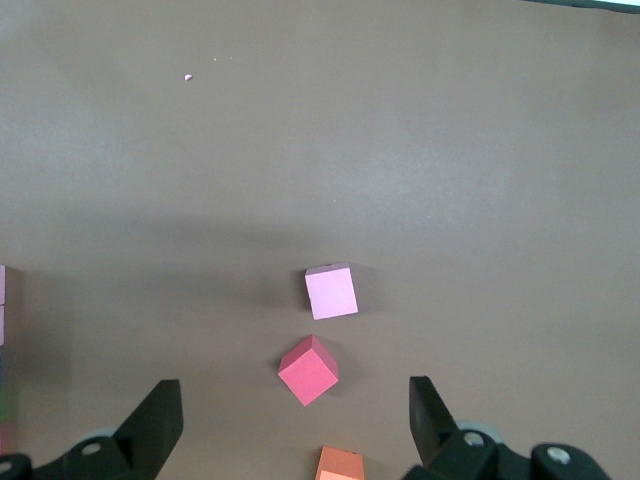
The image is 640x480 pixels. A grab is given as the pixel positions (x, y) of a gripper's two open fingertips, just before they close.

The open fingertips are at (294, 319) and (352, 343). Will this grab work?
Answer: No

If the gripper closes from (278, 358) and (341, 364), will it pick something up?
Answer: Yes

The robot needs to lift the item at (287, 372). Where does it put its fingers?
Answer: [[291, 343], [323, 394]]

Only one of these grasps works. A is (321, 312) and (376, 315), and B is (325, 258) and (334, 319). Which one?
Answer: B

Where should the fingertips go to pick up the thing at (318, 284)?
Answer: [[303, 294], [359, 283]]

